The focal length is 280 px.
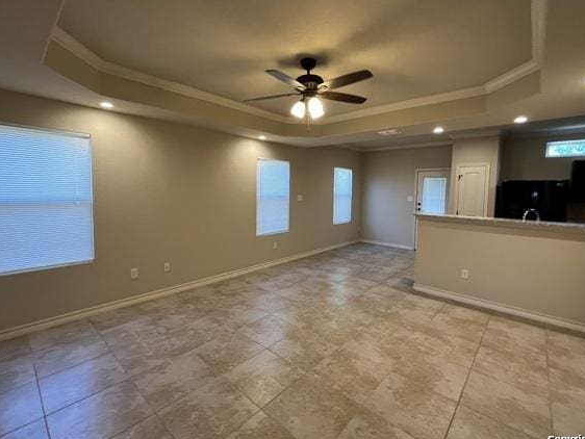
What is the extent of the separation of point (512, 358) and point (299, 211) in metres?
4.09

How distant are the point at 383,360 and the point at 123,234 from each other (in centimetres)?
327

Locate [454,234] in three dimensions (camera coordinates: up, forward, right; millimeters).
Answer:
(-200, 3767, 2229)

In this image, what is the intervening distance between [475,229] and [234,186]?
3.57 metres

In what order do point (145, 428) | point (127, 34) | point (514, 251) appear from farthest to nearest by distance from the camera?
point (514, 251)
point (127, 34)
point (145, 428)

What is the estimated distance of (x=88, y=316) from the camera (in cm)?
327

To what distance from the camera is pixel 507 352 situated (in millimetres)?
2592

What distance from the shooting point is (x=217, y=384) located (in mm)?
2186

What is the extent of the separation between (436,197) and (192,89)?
5.68m

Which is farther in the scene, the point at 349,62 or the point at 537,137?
the point at 537,137

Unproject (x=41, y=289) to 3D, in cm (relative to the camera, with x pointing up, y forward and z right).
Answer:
(-73, 299, -263)

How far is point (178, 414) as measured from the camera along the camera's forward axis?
190cm

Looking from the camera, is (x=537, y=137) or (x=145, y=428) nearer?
(x=145, y=428)

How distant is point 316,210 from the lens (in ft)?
20.6

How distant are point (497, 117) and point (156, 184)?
175 inches

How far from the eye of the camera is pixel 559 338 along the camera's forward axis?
112 inches

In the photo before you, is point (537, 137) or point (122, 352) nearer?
point (122, 352)

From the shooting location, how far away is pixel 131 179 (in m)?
3.51

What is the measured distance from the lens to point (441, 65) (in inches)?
102

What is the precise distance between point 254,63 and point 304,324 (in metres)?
2.78

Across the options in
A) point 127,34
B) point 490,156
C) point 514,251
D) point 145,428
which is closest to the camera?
point 145,428

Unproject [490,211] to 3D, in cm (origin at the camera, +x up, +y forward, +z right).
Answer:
(16, 507, 370)

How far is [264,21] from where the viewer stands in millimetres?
1955
